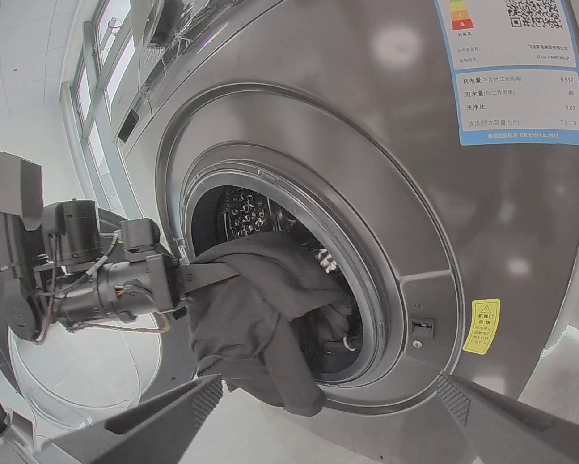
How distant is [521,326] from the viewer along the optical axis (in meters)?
0.10

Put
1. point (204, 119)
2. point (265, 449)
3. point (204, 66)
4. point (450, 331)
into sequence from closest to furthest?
1. point (450, 331)
2. point (204, 66)
3. point (204, 119)
4. point (265, 449)

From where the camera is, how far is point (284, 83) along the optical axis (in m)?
0.14

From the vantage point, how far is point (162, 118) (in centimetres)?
25.3

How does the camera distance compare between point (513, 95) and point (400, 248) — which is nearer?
point (513, 95)

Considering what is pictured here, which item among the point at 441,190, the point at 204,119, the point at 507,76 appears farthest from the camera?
the point at 204,119

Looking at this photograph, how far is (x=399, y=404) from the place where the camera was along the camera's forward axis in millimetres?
209

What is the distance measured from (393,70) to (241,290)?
0.726 ft

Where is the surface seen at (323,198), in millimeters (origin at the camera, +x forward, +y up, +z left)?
(174, 25, -25)

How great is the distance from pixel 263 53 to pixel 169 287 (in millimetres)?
196

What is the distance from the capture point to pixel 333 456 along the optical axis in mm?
381

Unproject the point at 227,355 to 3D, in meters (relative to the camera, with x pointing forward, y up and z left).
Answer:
(0.222, -0.126, 0.069)

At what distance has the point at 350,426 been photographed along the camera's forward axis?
31.0cm

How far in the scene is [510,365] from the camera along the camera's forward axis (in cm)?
10.7

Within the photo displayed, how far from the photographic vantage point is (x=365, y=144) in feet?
0.43

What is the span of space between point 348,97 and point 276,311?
0.19 meters

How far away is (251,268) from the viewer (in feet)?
0.77

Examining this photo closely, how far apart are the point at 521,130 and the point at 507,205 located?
0.04m

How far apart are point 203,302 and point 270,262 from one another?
0.08 meters

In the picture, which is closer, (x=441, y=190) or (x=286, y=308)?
(x=441, y=190)

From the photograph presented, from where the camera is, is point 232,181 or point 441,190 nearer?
point 441,190

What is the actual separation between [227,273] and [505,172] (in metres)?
0.24

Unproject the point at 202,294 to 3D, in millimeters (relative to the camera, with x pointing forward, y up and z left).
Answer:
(235, -63, 92)
